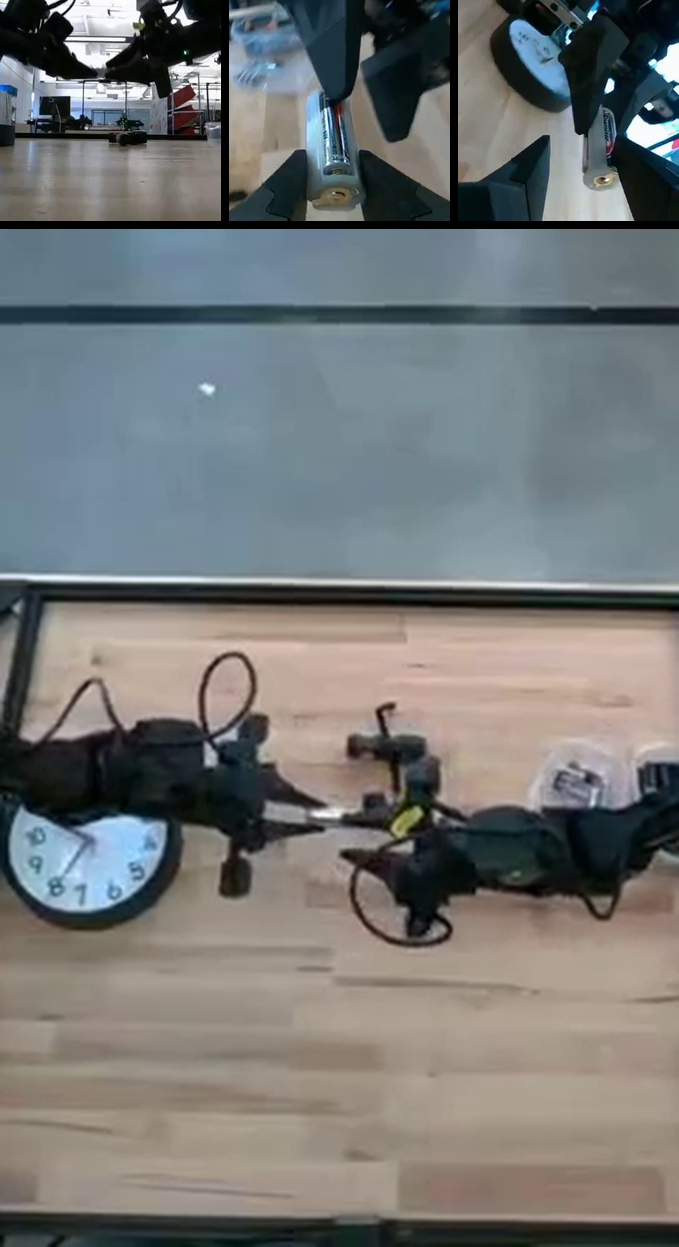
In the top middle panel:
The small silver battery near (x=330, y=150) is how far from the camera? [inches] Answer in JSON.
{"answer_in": 3.6}
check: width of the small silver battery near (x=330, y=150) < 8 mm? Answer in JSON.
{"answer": false}
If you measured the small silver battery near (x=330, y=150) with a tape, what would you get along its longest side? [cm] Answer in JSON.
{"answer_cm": 3.9}
